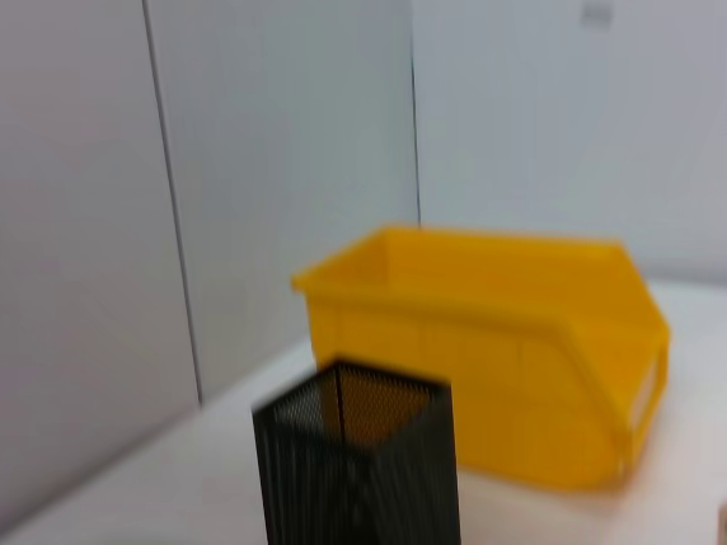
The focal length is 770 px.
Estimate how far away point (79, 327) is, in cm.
52.1
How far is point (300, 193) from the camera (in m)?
0.712
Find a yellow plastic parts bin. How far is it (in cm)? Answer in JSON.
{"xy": [545, 332], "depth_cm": 43.2}
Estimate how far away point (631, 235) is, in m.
0.814
